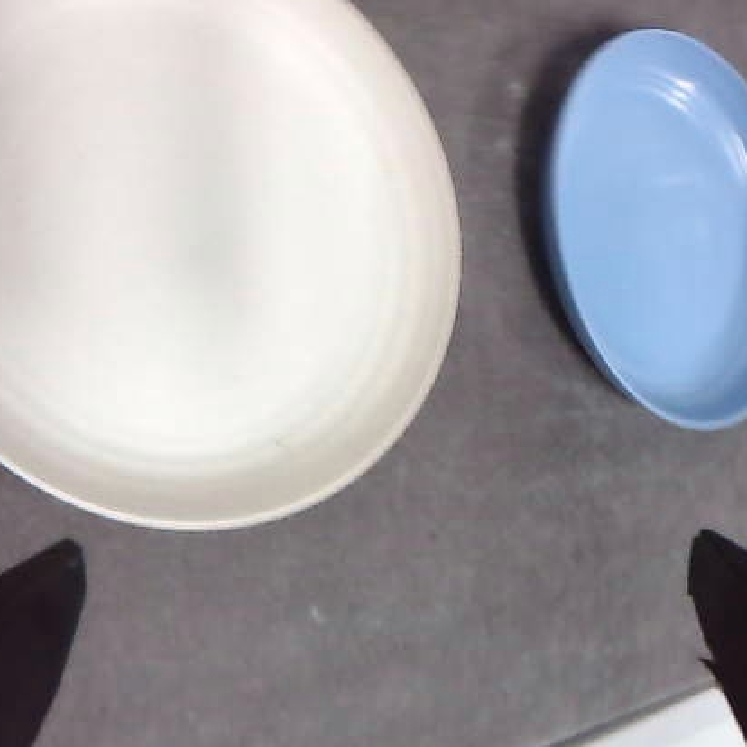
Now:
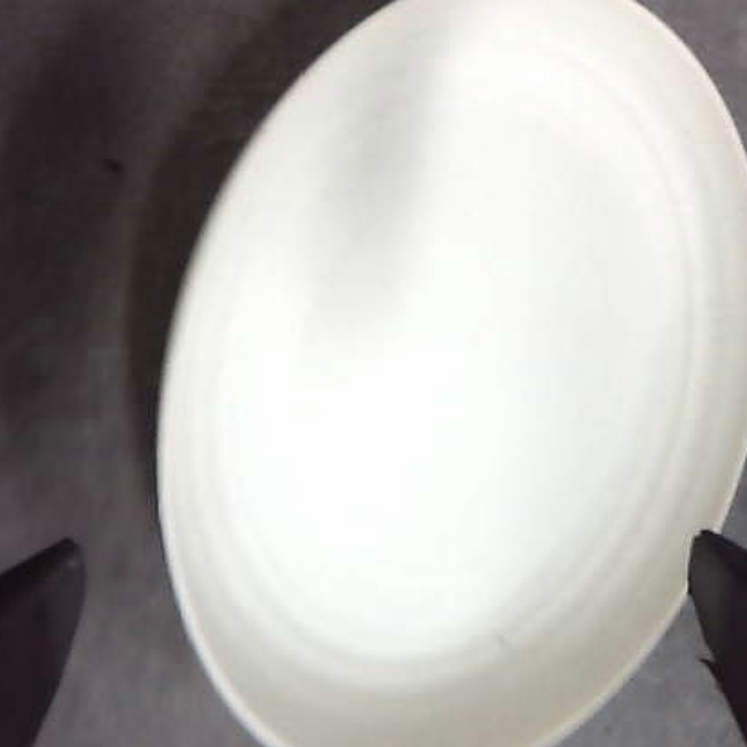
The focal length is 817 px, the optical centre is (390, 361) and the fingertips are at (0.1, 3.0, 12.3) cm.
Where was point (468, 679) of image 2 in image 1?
[251, 470]
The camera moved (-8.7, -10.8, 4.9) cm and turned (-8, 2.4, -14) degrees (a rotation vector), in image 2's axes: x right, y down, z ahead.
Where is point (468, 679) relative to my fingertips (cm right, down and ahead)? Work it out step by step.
Same point in image 1: (251, 470)
Lens distortion: small
Corrected for the turn = (251, 470) rotated by (8, -2.4, 14) degrees = (208, 316)
Shift in y = 316 - 679 = -363 px
Pixels from centre = 316 - 361 = -45 px
Depth = (focal length · move down - pixels from centre · move ahead) / shift = (817 · (-10.8) - (-45) · 4.9) / (-363) = (-8823.6 - (-220.5)) / (-363) = -8603.1 / (-363) = 23.7 cm
Right of the camera = (x - centre x) · depth / focal length = (468 - 390) · 23.7 / 817 = 2.3 cm
Down from the camera = (y - centre y) · depth / focal length = (679 - 361) · 23.7 / 817 = 9.2 cm
Offset = (right, down, depth) - fingertips = (2.3, 9.2, 23.7) - (0.1, 3.0, 12.3) = (2.2, 6.2, 11.4) cm
Would closing now pinch that exact spot? no
